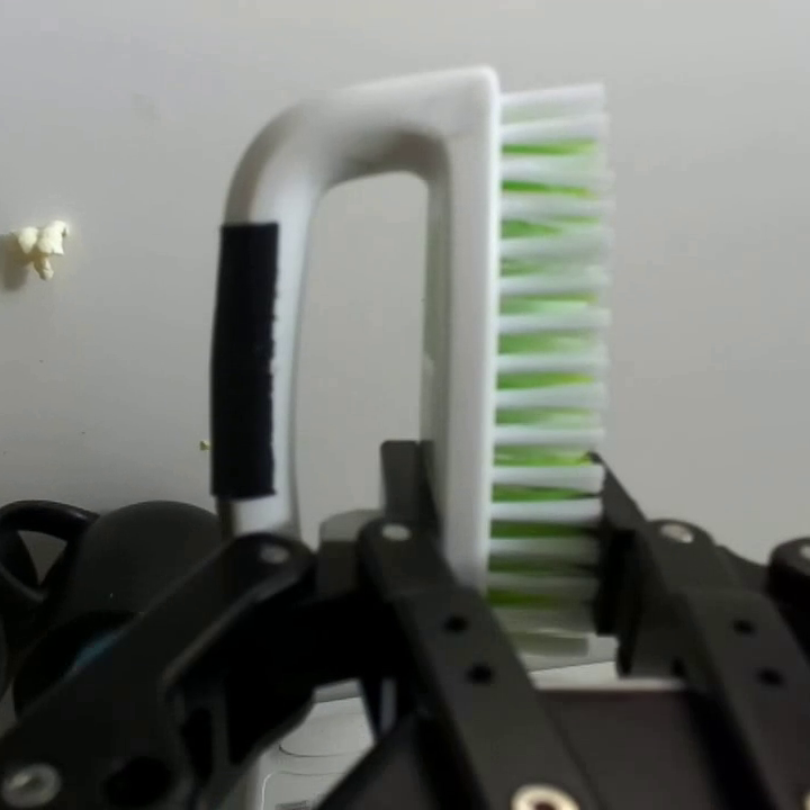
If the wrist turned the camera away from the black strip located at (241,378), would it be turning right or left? Right
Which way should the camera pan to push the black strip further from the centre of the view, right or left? Right
